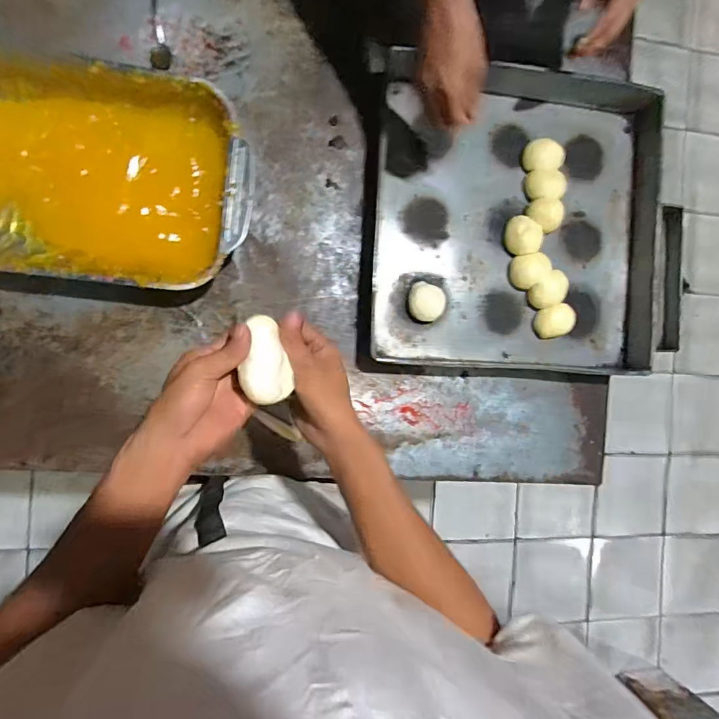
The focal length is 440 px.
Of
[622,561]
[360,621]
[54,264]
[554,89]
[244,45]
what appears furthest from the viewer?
[622,561]

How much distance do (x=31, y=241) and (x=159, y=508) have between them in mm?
457

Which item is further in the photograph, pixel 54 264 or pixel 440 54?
pixel 54 264

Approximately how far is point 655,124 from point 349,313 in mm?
580

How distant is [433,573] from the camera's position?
393 millimetres

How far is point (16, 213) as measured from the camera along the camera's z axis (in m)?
0.594

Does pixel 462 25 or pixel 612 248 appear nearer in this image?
pixel 462 25

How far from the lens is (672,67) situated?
1569 millimetres

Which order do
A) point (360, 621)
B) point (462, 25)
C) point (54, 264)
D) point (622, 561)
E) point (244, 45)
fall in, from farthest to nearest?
1. point (622, 561)
2. point (244, 45)
3. point (54, 264)
4. point (462, 25)
5. point (360, 621)

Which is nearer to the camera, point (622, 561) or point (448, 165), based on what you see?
point (448, 165)

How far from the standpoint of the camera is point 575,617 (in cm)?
157.2

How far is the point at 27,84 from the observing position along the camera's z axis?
0.598 metres

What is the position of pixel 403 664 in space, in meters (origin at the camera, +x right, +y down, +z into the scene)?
(0.023, 0.162, 0.237)

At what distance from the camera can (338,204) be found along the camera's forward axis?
2.203 ft

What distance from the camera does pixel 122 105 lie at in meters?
0.579

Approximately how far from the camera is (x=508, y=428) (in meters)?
0.704

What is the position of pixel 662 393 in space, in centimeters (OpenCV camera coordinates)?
(111.0, 12.6, 162.8)

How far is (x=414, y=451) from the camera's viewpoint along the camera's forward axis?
68.3 centimetres

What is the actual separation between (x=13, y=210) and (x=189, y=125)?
26.0cm

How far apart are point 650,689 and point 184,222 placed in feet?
6.409

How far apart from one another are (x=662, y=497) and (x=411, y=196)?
5.017 feet

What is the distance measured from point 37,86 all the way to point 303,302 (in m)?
0.459

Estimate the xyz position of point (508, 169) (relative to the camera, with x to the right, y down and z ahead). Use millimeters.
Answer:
(235, -300, 703)
